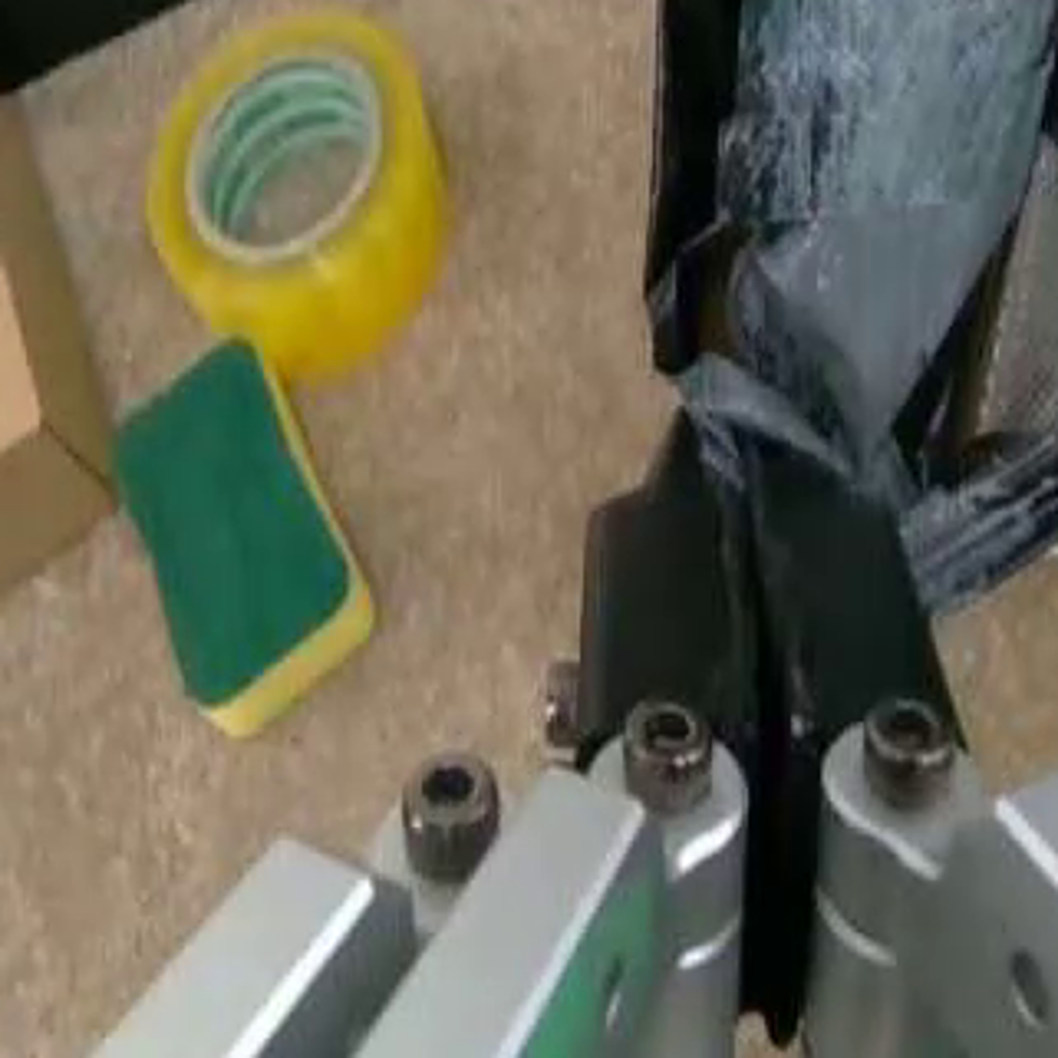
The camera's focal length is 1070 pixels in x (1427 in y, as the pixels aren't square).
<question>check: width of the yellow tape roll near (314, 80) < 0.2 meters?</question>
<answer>yep</answer>
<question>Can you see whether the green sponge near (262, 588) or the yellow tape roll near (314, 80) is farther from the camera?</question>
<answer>the yellow tape roll</answer>
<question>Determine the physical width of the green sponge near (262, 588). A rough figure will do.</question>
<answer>around 7 centimeters</answer>
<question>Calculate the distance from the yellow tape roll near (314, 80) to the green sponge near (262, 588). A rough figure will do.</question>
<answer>around 18 centimeters</answer>
